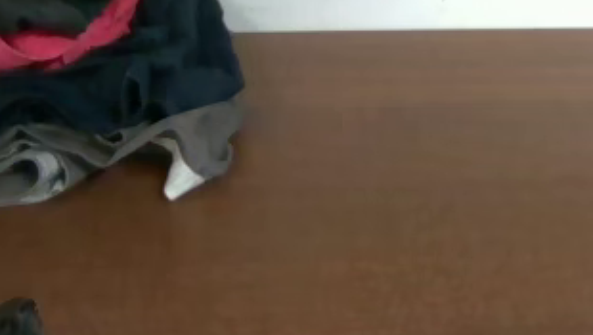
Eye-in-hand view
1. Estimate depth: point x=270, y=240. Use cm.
It's 36.7 cm away.
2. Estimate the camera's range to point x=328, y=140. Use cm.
Roughly 45.0 cm from the viewpoint.
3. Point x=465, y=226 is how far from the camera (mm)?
That's 369 mm.
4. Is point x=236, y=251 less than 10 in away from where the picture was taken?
Nope
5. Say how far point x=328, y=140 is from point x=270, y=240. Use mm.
About 110 mm, straight-line.
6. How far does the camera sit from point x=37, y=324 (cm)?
The camera is 10.1 cm from point x=37, y=324.
